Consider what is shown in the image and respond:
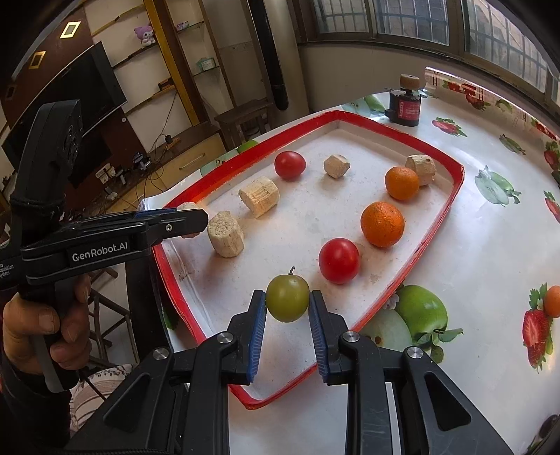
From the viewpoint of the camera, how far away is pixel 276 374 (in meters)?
0.124

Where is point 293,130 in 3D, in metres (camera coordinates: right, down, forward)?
(0.010, -0.142, 0.253)

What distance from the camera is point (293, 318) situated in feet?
0.388

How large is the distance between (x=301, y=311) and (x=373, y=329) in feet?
0.193

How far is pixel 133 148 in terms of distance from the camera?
4.661 ft

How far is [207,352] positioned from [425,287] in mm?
155

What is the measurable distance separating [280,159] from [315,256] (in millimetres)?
113

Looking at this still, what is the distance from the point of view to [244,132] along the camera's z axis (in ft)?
6.232

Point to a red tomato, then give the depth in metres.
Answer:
[339,260], 0.137 metres

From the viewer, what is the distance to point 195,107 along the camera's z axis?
1.519 m

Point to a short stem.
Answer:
[292,270]

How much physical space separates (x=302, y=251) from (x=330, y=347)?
0.106 m

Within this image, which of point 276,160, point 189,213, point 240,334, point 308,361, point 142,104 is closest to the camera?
point 240,334

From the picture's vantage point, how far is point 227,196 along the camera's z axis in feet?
0.765

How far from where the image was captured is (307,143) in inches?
10.77

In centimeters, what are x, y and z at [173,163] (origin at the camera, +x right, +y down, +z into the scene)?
(-85.6, -58.7, 140.7)

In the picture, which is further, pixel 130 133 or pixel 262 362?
pixel 130 133

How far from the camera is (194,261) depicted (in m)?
0.189

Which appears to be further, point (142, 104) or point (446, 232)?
point (142, 104)
